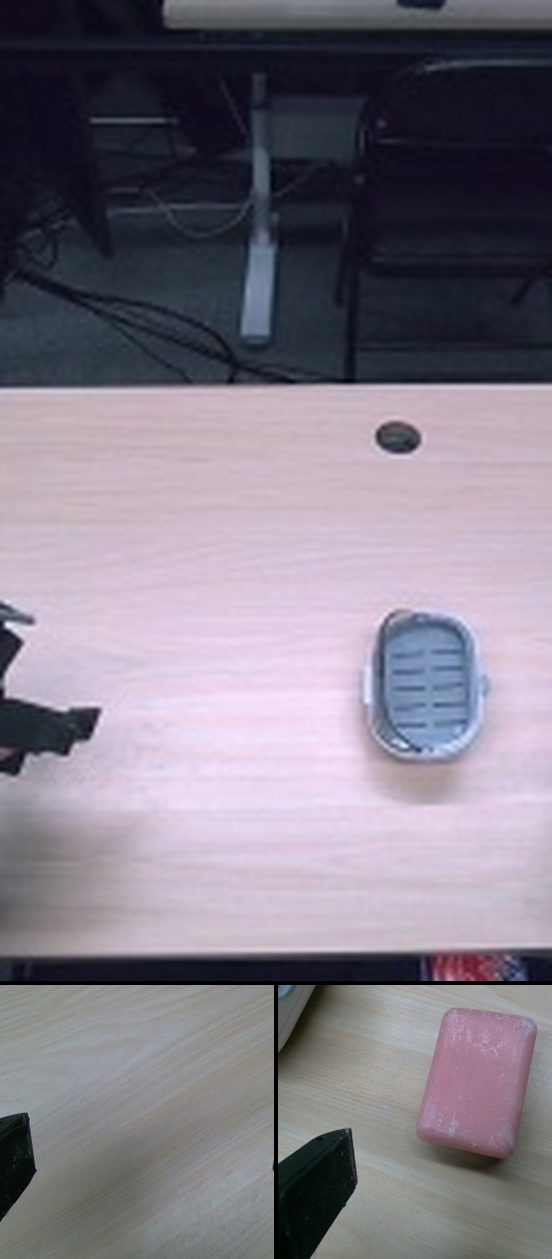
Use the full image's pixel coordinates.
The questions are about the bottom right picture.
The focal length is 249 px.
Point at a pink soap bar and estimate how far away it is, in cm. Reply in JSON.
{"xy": [477, 1081], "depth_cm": 12.6}
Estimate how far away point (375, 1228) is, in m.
0.152
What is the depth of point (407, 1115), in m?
0.160
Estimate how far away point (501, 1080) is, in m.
0.125
